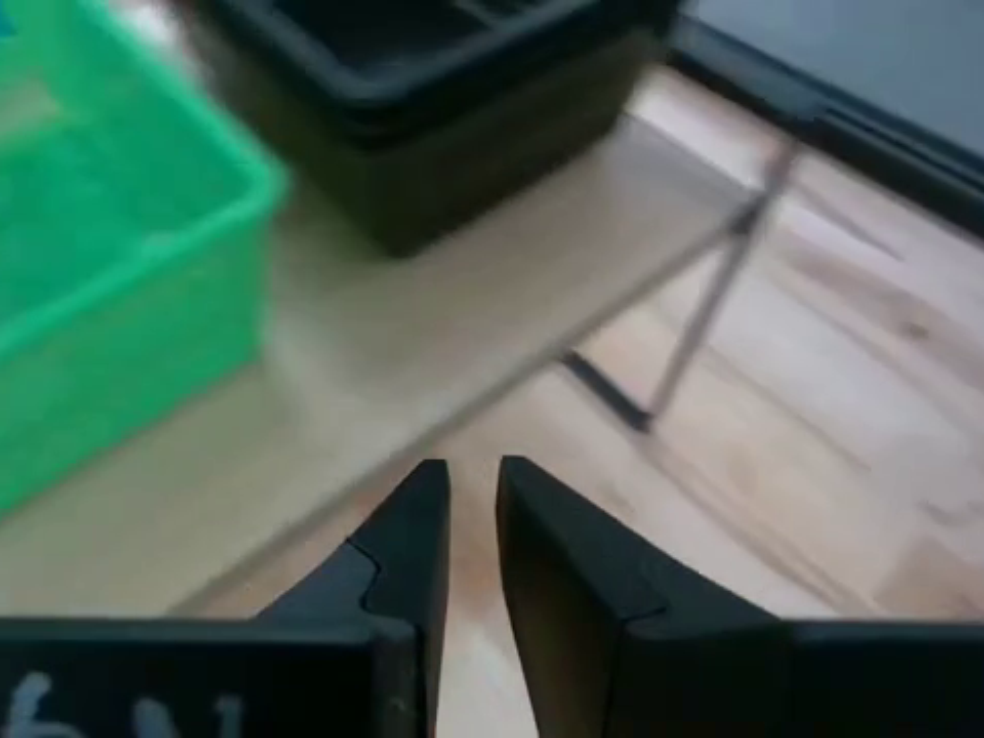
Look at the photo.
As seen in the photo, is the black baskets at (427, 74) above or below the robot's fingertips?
Above.
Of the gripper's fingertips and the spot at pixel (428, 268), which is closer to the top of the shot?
The spot at pixel (428, 268).
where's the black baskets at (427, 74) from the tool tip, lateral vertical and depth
7 mm to the left; 64 mm up; 55 mm forward.
